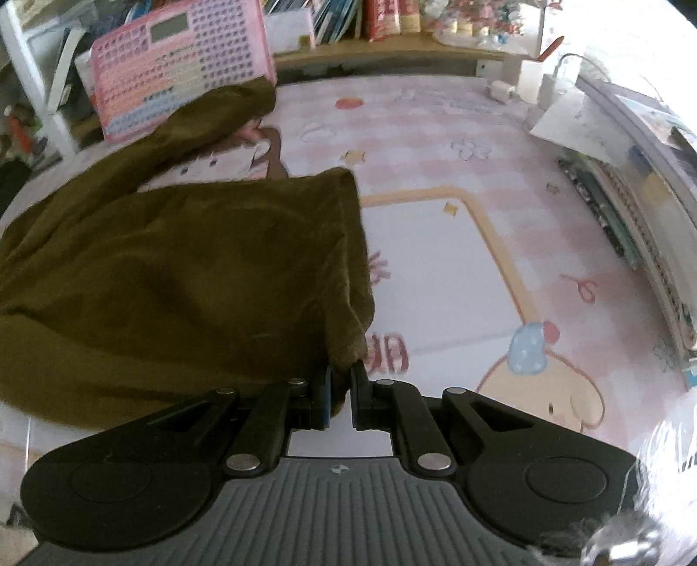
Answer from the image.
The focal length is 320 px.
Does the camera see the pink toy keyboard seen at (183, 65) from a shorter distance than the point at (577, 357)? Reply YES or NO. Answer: NO
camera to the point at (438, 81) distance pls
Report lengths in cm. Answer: 41.0
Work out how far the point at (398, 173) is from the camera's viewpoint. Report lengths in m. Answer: 0.280
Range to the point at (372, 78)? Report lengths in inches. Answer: 16.7
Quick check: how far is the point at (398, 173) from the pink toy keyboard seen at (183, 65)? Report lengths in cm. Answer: 40.2
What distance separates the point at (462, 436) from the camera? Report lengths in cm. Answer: 6.8
